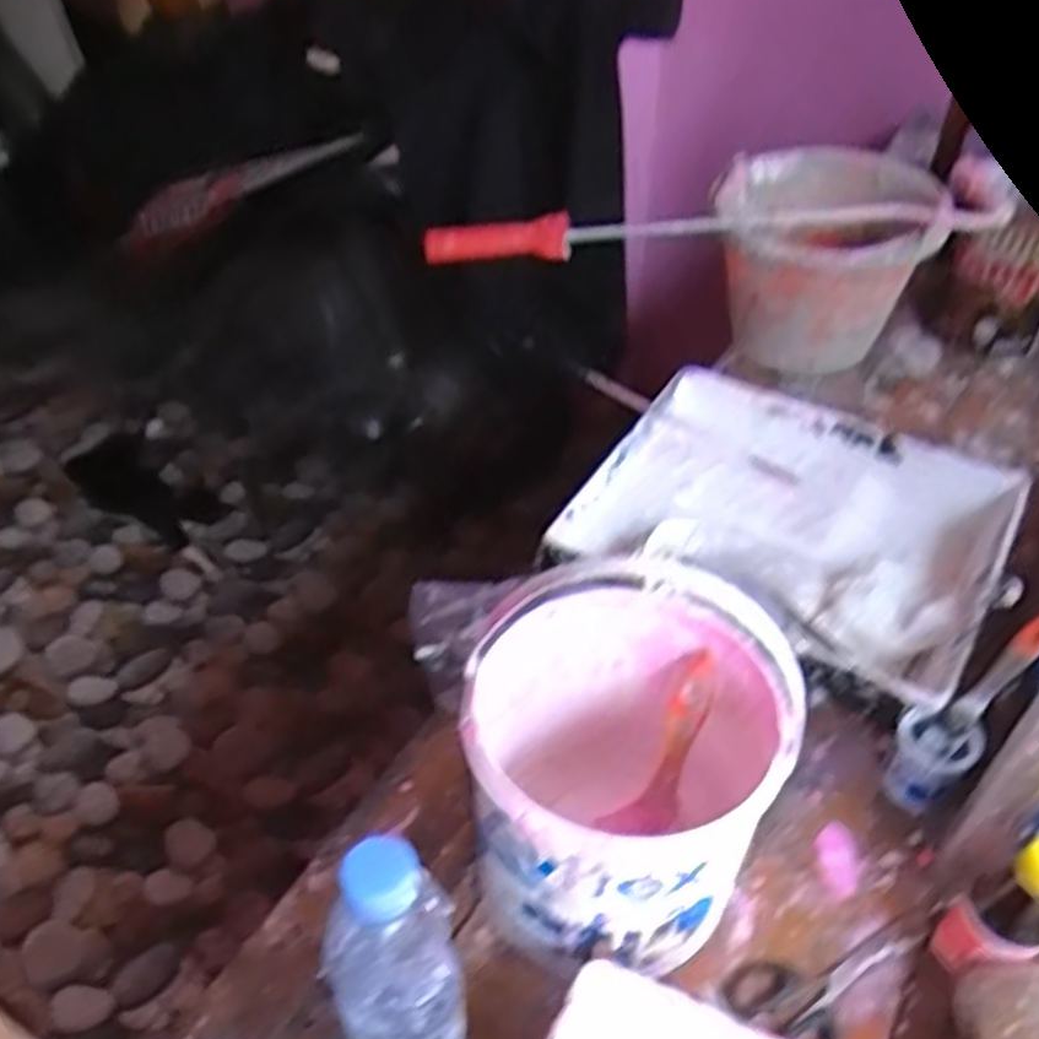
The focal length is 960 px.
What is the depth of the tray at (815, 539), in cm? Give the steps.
Endpoints: (619, 444), (993, 601)
True size ≈ 36.7 cm
Size in pixels = √((993 - 619)² + (601 - 444)²) = 406 px
Depth = focal length × true size / size in pixels = 960 × 36.7 / 406 = 86.8 cm
